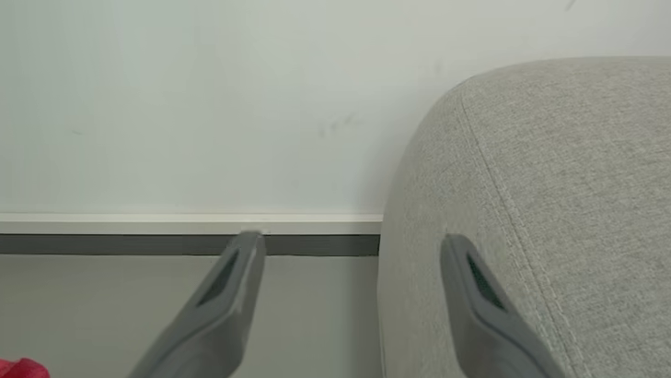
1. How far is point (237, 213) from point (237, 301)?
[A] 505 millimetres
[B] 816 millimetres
A
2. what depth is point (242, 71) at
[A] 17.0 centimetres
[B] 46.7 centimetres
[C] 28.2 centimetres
B
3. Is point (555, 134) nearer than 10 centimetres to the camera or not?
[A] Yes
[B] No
B
